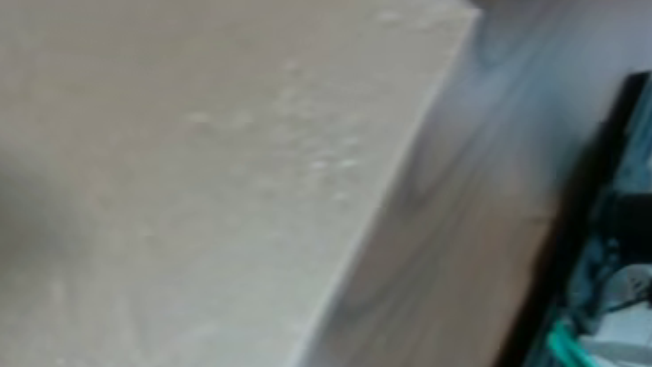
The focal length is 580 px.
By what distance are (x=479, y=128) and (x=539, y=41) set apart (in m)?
0.125

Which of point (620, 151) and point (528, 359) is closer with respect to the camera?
point (528, 359)

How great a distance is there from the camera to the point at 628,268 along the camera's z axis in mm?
525

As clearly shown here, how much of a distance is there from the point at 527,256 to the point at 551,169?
0.086 meters

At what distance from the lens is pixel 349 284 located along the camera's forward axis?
1.152 ft

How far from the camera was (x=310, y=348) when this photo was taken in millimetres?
324

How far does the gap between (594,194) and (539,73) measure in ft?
0.408

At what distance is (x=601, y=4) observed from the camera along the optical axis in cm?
61.0

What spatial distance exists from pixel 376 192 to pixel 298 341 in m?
0.109

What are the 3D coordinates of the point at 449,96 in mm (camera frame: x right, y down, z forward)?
(88, -62, 431)

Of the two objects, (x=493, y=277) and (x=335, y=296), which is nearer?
(x=335, y=296)

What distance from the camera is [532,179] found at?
50.3 centimetres

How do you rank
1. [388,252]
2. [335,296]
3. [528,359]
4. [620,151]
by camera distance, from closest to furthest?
[335,296] < [388,252] < [528,359] < [620,151]

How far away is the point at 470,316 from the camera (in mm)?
432

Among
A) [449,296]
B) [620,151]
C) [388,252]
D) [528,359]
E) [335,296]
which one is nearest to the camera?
[335,296]

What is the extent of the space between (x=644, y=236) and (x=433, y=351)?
22.6 cm

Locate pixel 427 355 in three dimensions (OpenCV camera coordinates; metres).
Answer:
(0.069, 0.118, 0.397)

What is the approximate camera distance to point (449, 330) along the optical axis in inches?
16.33

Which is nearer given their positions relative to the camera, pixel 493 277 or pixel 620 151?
pixel 493 277

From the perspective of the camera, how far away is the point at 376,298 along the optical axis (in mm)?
366

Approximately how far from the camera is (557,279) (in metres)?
0.492

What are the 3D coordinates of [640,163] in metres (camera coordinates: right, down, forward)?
(0.297, -0.018, 0.573)

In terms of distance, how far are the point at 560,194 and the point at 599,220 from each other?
0.040m
